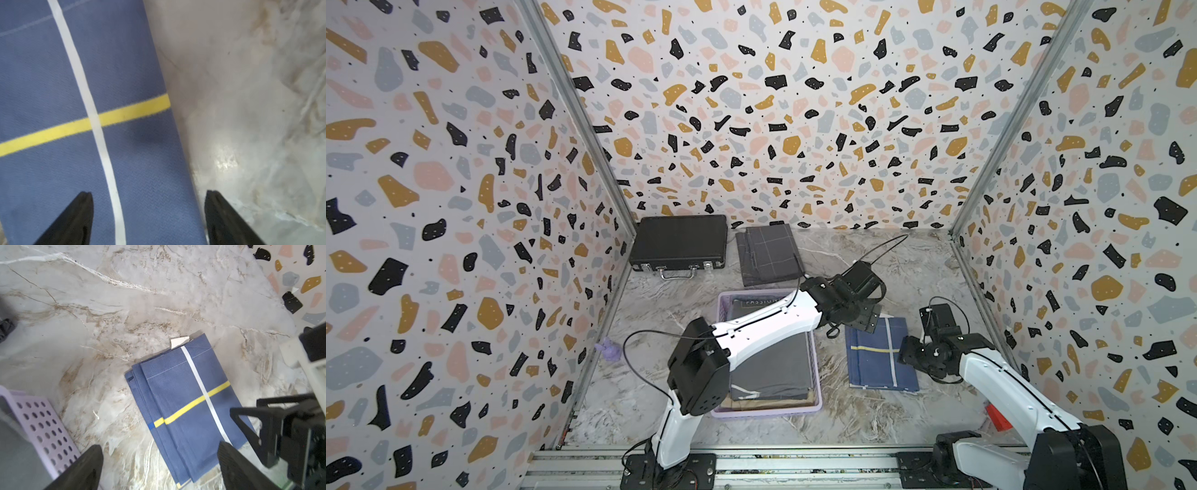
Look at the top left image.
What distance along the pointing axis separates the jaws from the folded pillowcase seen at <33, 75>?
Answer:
6.3 cm
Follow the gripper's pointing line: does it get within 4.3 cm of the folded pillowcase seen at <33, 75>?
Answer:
nope
